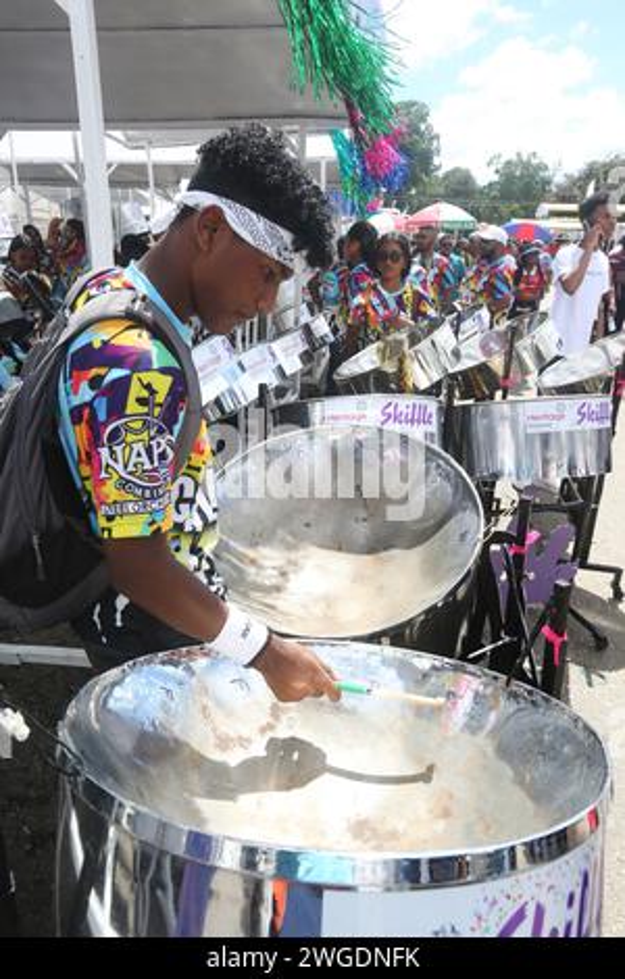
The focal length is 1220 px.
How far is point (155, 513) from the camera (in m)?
1.296
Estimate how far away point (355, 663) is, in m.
1.574
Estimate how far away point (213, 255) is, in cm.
137.3
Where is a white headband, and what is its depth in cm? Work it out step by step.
Pixel: (238, 223)
Endpoints: (176, 198), (294, 250)
Span in the image = √((294 − 176)² + (250 − 198)²) = 129 px
Actual span ≈ 14.3 cm
Distance from the camera = focal length × actual span ÷ span in the image = 1220 × 14.3 ÷ 129 = 135.2 cm
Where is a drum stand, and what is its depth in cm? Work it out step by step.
Pixel: (517, 611)
Endpoints: (492, 484), (532, 686)
Span in the image = √((532 − 492)² + (686 − 484)²) = 206 px
Actual span ≈ 37.0 cm
Distance from the camera = focal length × actual span ÷ span in the image = 1220 × 37.0 ÷ 206 = 219.1 cm
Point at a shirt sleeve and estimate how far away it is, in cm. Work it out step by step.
Pixel: (123, 428)
Endpoints: (115, 323), (130, 536)
Span in the image = √((130 − 115)² + (536 − 323)²) = 214 px
Actual span ≈ 22.2 cm
Distance from the camera = focal length × actual span ÷ span in the image = 1220 × 22.2 ÷ 214 = 126.6 cm
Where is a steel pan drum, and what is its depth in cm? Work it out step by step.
Pixel: (328, 807)
Endpoints: (61, 798), (607, 811)
Span in the image = √((607 − 61)² + (811 − 798)²) = 546 px
Actual span ≈ 61.4 cm
Distance from the camera = focal length × actual span ÷ span in the image = 1220 × 61.4 ÷ 546 = 137.2 cm
